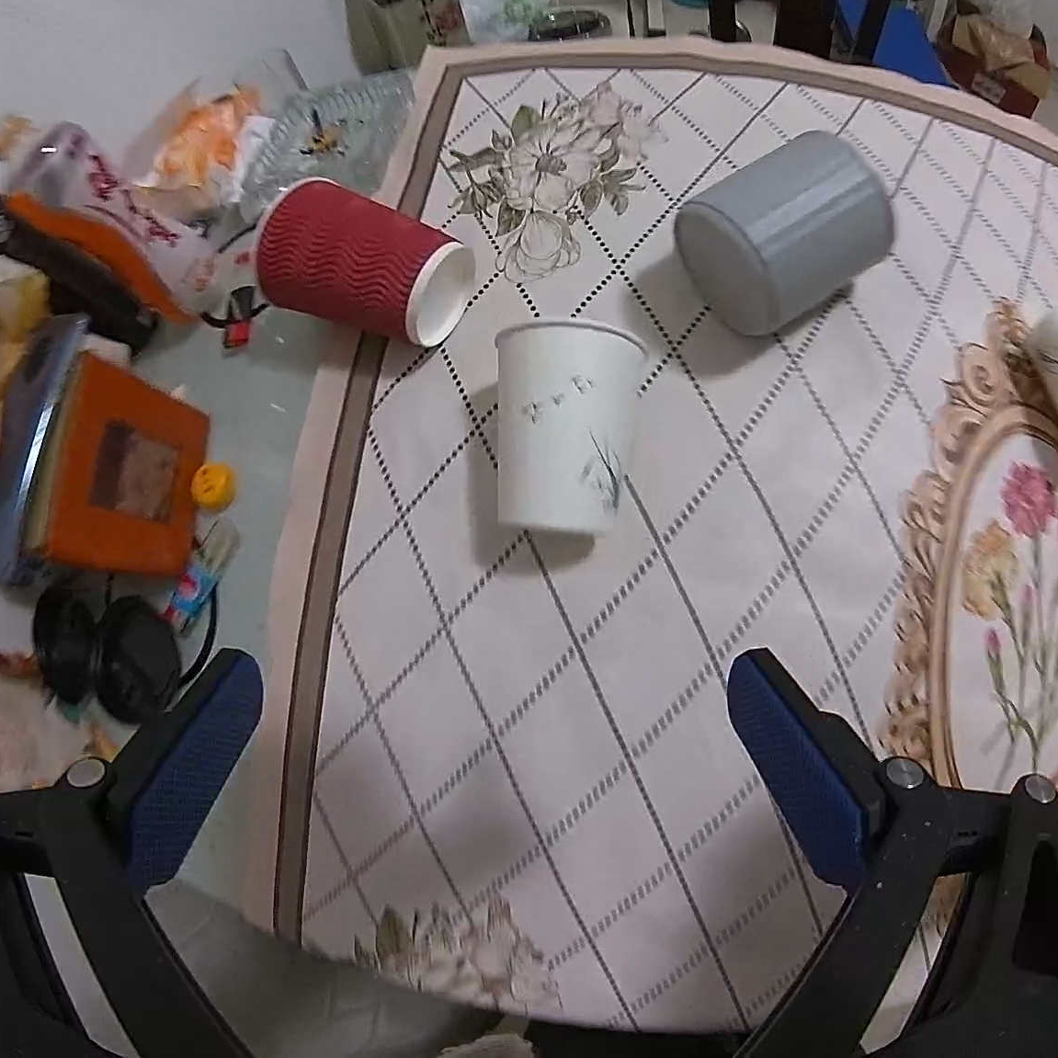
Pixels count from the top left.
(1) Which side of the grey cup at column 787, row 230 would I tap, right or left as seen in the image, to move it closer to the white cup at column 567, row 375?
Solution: right
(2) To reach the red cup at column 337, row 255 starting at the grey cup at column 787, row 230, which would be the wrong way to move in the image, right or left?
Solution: right
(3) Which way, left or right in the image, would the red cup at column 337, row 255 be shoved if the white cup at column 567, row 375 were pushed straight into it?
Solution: left
